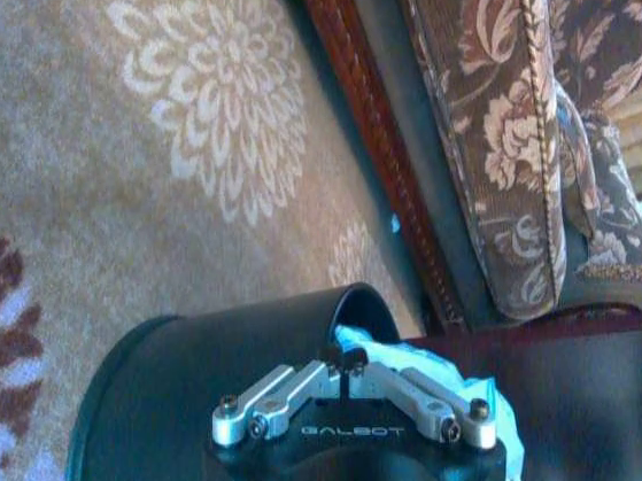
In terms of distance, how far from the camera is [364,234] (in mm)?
995

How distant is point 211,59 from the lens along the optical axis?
56.6 centimetres

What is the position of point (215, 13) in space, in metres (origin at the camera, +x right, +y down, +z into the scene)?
(-0.166, -0.269, 0.582)

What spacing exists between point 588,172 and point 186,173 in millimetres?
1072

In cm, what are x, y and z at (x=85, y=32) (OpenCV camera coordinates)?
(-25.6, -17.0, 40.2)

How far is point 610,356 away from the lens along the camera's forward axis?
570 mm

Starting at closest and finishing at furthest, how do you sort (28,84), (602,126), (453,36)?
(28,84)
(453,36)
(602,126)

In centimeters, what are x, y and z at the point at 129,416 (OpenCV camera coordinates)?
(-17.3, 11.9, 33.8)

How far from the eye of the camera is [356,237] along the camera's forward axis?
3.116 ft

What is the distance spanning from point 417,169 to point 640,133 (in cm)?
247.1

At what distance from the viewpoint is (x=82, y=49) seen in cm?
39.7

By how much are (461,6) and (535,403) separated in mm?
493

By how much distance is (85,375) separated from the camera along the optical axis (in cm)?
36.5

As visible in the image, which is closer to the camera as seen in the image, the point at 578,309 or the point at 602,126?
the point at 578,309

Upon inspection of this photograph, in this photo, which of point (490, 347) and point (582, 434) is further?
point (490, 347)

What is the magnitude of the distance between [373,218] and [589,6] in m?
0.886

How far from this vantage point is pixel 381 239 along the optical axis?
3.607 feet

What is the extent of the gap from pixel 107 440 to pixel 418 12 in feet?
2.012

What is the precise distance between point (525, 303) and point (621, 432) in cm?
52.3

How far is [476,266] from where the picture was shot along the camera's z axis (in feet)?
3.571

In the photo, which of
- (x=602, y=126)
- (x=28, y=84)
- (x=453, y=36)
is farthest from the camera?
(x=602, y=126)

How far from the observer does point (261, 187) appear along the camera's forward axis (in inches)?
25.05
